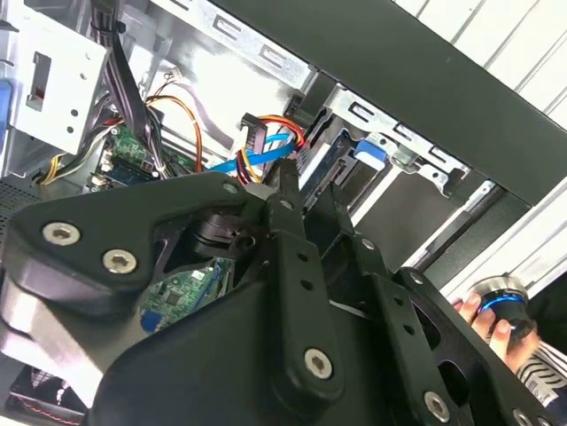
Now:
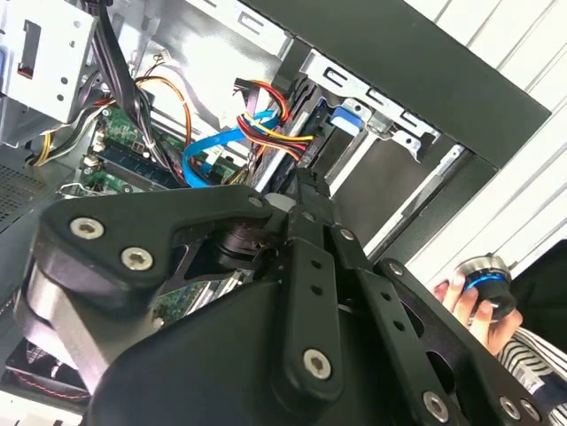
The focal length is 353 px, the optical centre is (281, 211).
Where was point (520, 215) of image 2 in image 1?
[538, 235]
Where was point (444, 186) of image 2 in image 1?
[472, 223]
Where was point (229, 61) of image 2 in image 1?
[241, 80]
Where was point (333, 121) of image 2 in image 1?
[357, 155]
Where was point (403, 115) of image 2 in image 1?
[432, 151]
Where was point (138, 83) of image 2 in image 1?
[148, 103]
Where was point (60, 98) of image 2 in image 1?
[70, 130]
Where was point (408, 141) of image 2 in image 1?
[435, 175]
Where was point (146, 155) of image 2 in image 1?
[155, 175]
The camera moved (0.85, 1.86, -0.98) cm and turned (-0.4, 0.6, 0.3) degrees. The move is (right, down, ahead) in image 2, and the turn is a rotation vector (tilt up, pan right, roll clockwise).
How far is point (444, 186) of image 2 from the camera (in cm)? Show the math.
Match in image 1: (472, 223)
Lens distortion: small
With the camera's turn undone = (472, 223) rotated by (0.4, -0.6, -0.3) degrees = (467, 219)
Parallax in y = 219 - 186 = 33 px
Pixels from centre = 219 - 211 = 8 px
Depth = (focal length × move down - pixels from centre × move ahead) / parallax = (353 × 1.86 - 8 × (-0.98)) / 33 = (656.58 - (-7.84)) / 33 = 664.42 / 33 = 20.1 cm
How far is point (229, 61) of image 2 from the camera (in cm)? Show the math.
Match in image 1: (241, 80)
Lens distortion: small
With the camera's turn undone = (241, 80) rotated by (0.4, -0.6, -0.3) degrees = (236, 77)
Parallax in y = 77 - 61 = 16 px
Pixels from centre = 77 - 211 = -134 px
Depth = (focal length × move down - pixels from centre × move ahead) / parallax = (353 × 1.86 - (-134) × (-0.98)) / 16 = (656.58 - 131.32) / 16 = 525.26 / 16 = 32.8 cm
